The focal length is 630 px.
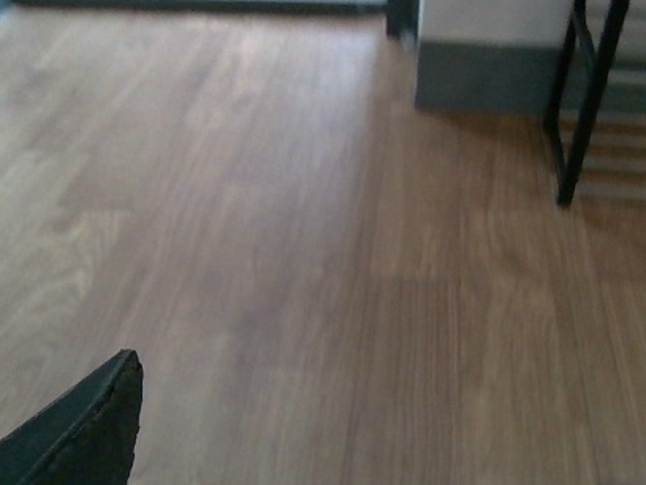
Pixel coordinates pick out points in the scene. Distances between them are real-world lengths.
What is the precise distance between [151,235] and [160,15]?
71.9 centimetres

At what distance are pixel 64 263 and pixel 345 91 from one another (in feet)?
1.803

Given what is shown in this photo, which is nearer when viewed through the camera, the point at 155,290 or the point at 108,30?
the point at 155,290

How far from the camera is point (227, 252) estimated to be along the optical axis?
2.566 ft

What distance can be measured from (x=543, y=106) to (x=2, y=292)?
82.2 centimetres

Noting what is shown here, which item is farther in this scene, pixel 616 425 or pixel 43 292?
pixel 43 292

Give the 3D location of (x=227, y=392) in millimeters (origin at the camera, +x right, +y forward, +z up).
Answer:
(-95, 636, -149)

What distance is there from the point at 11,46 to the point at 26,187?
0.479m

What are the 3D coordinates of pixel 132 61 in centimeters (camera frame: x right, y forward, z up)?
(-35.2, 117.3, 33.5)

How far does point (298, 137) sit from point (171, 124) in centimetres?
20.4

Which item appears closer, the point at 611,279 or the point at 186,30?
the point at 611,279

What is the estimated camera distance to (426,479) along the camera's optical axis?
1.848 ft

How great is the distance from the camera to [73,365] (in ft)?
2.190

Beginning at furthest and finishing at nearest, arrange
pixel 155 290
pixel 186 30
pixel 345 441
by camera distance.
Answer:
pixel 186 30 > pixel 155 290 > pixel 345 441

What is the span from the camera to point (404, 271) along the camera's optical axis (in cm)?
74.8

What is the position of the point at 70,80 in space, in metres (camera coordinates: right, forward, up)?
(-0.442, 1.118, 0.285)

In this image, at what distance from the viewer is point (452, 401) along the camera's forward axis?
619mm

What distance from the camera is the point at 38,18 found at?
52.06 inches

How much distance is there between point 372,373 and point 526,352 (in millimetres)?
164

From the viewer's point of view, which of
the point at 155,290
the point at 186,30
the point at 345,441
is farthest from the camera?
the point at 186,30

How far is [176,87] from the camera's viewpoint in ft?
3.588

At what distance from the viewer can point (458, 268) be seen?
2.457ft

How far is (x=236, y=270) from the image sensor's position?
759 millimetres
